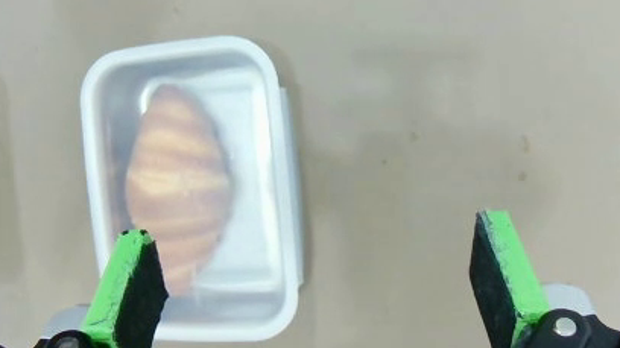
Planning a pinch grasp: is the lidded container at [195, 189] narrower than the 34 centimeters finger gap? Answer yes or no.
yes
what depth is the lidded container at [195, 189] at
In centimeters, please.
Roughly 36.0 centimeters.
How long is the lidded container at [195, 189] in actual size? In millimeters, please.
I'd put the lidded container at [195, 189] at 206 millimeters.
